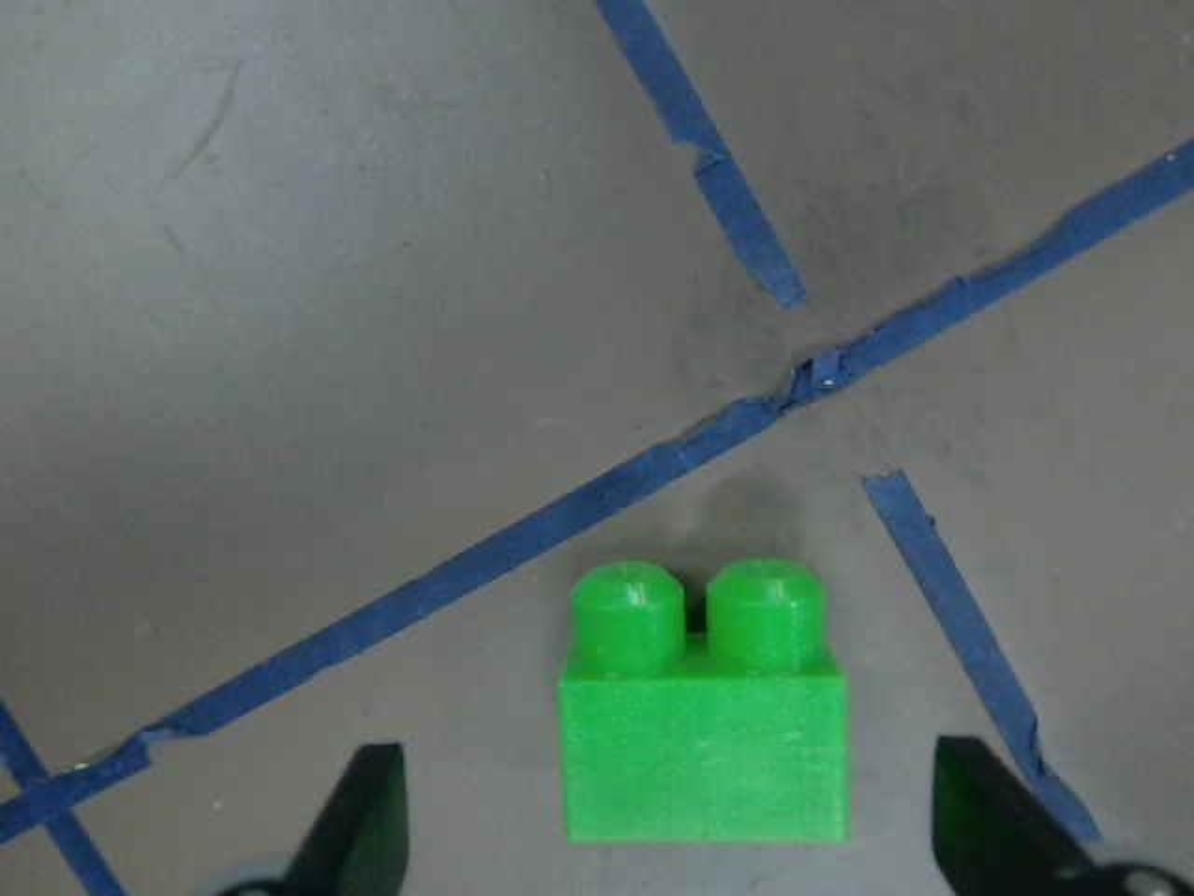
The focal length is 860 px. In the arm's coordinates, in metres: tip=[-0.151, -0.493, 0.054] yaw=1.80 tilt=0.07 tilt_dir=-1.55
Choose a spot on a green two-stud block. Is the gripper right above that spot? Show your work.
Green two-stud block: pixel (711, 736)
Going straight down, the gripper lands at: (666, 711)
Offset right in the image ~ 0.010 m
Offset up in the image ~ -0.006 m
Image right, in the arm's axes = (cos(yaw), sin(yaw)) = (cos(1.80), sin(1.80)) = (-0.227, 0.974)
Image up, in the arm's axes = (-sin(yaw), cos(yaw)) = (-0.974, -0.227)
Move = offset right * image right + offset up * image up = 0.010 * (-0.227, 0.974) + (-0.006) * (-0.974, -0.227) = (0.004, 0.011) m
New position = tip + move = (-0.151, -0.493) + (0.004, 0.011) = (-0.147, -0.482) m
Length of the move = sqrt(0.004**2 + 0.011**2) = 0.012 m
Lined up (within 0.02 m)? 0.012 < 0.02, so yes
